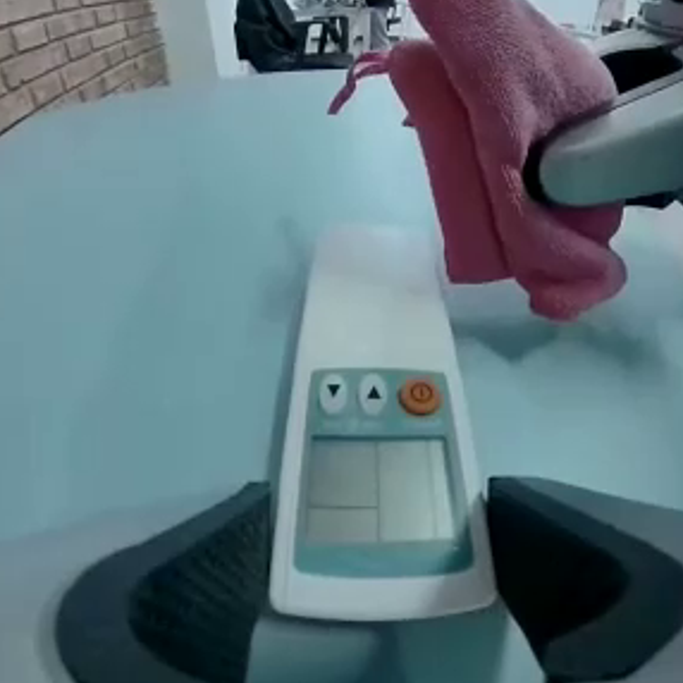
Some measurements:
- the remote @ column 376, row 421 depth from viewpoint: 9 centimetres
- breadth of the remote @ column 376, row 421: 5 centimetres
